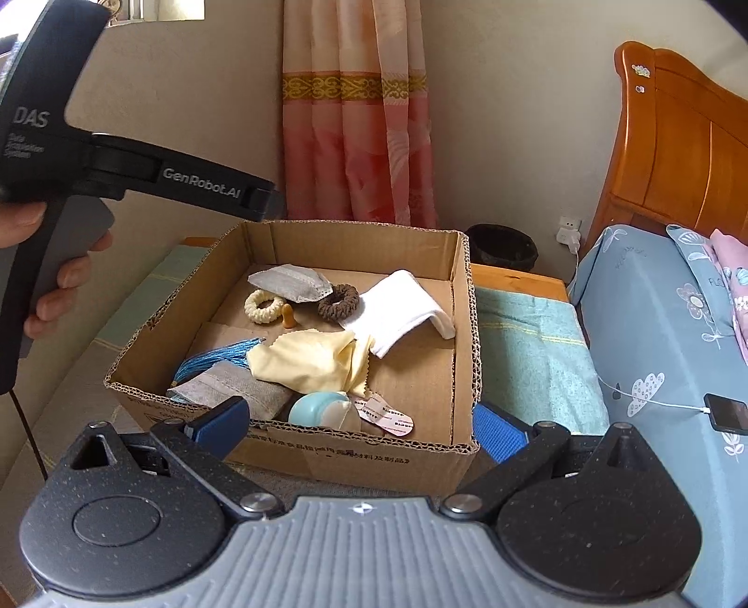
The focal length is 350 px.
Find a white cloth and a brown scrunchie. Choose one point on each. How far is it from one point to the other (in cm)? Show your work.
White cloth: pixel (396, 305), depth ≈ 31.6 cm
Brown scrunchie: pixel (341, 302), depth ≈ 33.0 cm
Gap across the image ≈ 5.0 cm
Depth gap = 33.0 - 31.6 = 1.4 cm
Straight-line distance = √(gap across the image² + depth gap²) = √(5.0² + 1.4²) = 5.2 cm
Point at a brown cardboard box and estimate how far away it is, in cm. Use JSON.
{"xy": [429, 376], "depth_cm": 28.2}
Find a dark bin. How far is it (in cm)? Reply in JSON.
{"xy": [494, 245], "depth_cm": 114.0}
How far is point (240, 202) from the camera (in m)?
0.151
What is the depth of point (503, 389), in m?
0.292
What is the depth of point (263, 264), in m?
0.414
